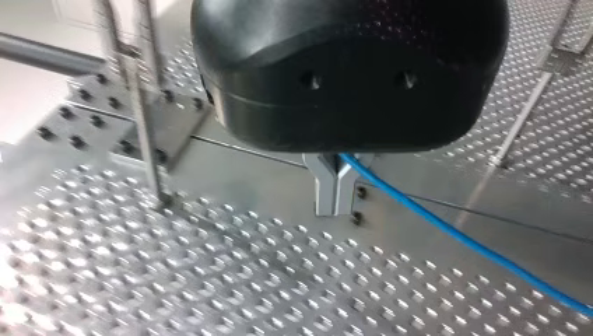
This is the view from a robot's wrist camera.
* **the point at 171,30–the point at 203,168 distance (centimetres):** 24.1
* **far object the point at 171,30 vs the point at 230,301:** point at 171,30
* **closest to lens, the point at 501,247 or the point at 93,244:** point at 93,244
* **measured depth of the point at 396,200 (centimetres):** 36.6
